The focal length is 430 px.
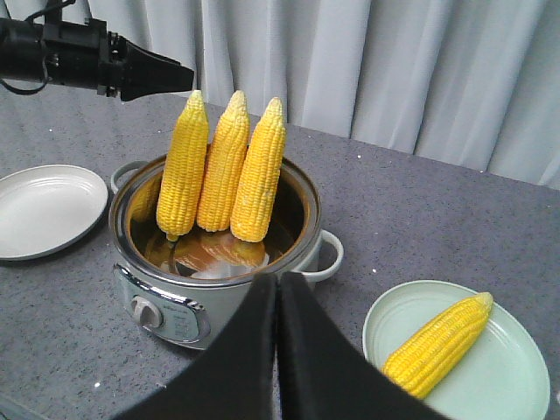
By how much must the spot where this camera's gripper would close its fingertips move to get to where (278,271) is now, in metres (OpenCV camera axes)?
(-0.001, 0.044, 0.305)

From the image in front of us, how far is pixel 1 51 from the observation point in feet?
1.230

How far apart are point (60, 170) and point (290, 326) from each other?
28.10 inches

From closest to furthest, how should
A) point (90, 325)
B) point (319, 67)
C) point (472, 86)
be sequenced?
1. point (90, 325)
2. point (472, 86)
3. point (319, 67)

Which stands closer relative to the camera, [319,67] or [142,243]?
[142,243]

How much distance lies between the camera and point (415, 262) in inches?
24.11

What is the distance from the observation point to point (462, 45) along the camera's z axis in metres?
0.681

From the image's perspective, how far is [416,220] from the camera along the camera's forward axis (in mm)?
680

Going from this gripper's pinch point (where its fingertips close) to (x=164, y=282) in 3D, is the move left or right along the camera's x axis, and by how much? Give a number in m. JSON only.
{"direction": "left", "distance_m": 0.110}

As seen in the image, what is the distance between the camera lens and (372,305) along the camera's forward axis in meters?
0.556

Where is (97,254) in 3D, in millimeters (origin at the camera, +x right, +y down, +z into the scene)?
(-252, 80, 603)

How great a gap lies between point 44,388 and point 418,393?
0.391m

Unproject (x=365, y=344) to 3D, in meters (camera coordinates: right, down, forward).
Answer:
(0.095, 0.165, 0.487)

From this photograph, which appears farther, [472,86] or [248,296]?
[472,86]

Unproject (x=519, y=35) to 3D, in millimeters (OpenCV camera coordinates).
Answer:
(341, -230, 622)

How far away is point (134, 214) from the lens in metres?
0.500

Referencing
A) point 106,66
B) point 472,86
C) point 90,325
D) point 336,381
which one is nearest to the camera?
point 336,381

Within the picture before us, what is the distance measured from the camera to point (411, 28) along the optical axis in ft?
2.281

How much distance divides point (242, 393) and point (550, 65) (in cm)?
74.7

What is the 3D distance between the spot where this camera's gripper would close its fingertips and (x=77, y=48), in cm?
36.8

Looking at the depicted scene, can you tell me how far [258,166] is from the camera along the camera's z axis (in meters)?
0.514

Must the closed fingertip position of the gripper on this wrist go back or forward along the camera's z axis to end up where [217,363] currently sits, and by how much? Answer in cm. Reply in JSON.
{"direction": "back", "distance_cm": 4.7}

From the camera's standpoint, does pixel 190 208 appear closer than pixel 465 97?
Yes

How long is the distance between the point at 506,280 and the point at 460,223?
113mm

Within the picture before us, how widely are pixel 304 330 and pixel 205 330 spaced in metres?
0.377

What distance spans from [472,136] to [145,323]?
1.988 ft

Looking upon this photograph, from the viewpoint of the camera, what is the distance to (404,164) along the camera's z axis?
31.07 inches
